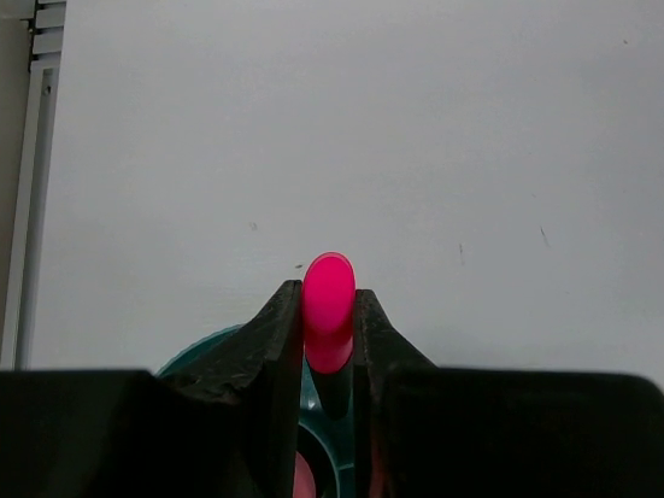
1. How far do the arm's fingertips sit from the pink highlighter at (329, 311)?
~0.019 m.
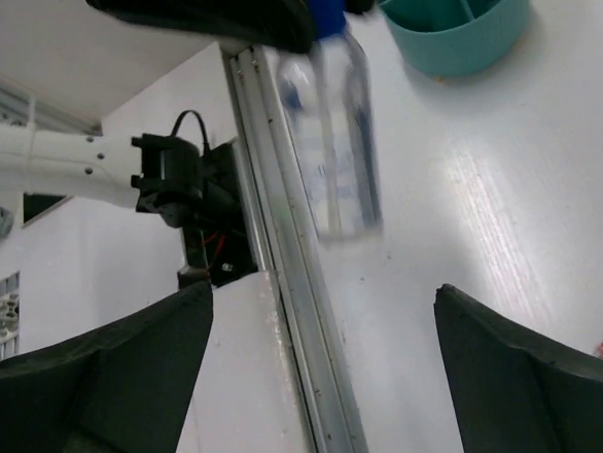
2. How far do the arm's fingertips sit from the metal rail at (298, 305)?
~0.338 m.
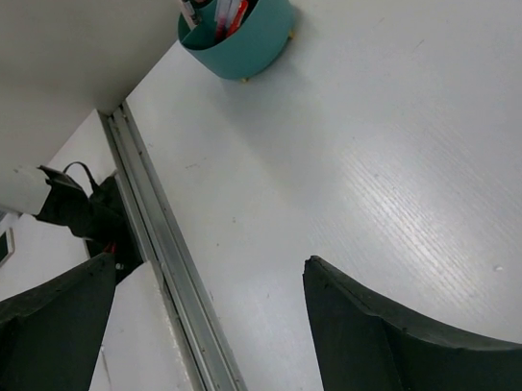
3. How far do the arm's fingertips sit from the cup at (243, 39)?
~0.403 m.
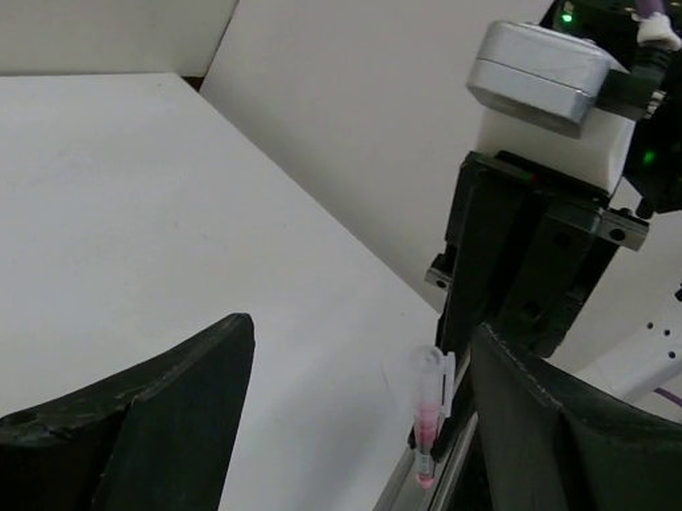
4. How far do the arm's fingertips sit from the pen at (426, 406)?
~0.085 m.
